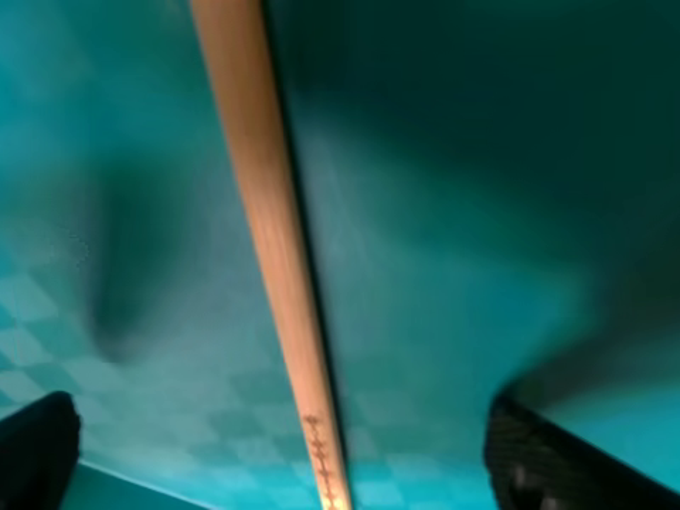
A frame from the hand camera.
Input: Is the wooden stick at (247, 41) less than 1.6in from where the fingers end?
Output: No
